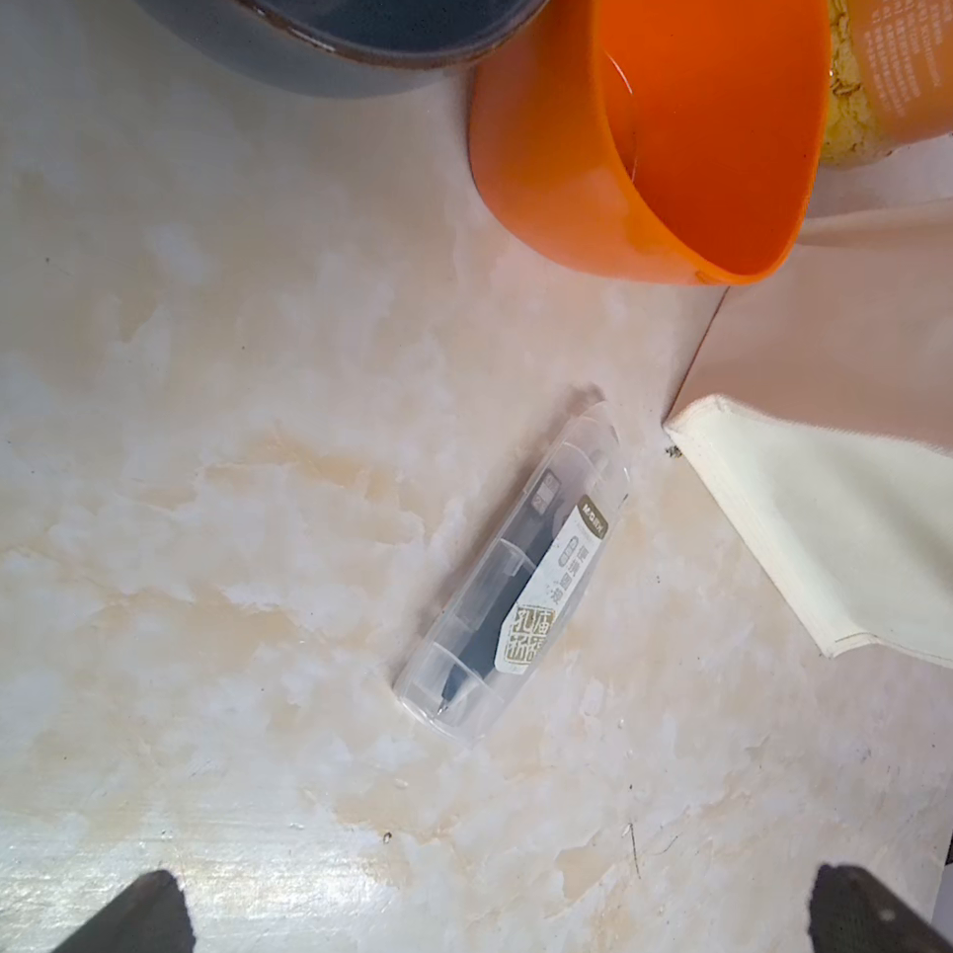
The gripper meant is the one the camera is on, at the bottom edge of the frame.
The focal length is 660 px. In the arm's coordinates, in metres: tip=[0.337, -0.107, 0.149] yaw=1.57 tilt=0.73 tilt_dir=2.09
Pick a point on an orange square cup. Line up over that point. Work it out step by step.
Orange square cup: pixel (667, 126)
Going straight down, the gripper lands at: (219, 673)
Gap right in the picture ≈ 0.175 m
Gap up in the picture ≈ 0.181 m
Picture right, in the arm's axes = (cos(yaw), sin(yaw)) = (cos(1.57), sin(1.57)) = (0.001, 1.000)
Picture up, in the arm's axes = (-sin(yaw), cos(yaw)) = (-1.000, 0.001)
Move = gap right × picture right + gap up × picture up = 0.175 × (0.001, 1.000) + 0.181 × (-1.000, 0.001) = (-0.181, 0.175) m
Target = tip + move = (0.337, -0.107) + (-0.181, 0.175) = (0.156, 0.068) m
Distance to move = √((-0.181)² + 0.175²) = 0.252 m
Lined up to begin with (within 0.02 m)? 0.252 ≥ 0.02, so no
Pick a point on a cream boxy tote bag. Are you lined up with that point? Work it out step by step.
Cream boxy tote bag: pixel (902, 383)
Going straight down, the gripper lands at: (219, 673)
Gap right in the picture ≈ 0.221 m
Gap up in the picture ≈ 0.084 m
Picture right, in the arm's axes = (cos(yaw), sin(yaw)) = (cos(1.57), sin(1.57)) = (0.001, 1.000)
Picture up, in the arm's axes = (-sin(yaw), cos(yaw)) = (-1.000, 0.001)
Move = gap right × picture right + gap up × picture up = 0.221 × (0.001, 1.000) + 0.084 × (-1.000, 0.001) = (-0.084, 0.221) m
Target = tip + move = (0.337, -0.107) + (-0.084, 0.221) = (0.253, 0.114) m
Distance to move = √((-0.084)² + 0.221²) = 0.236 m
Lined up (within 0.02 m)? 0.236 ≥ 0.02, so no
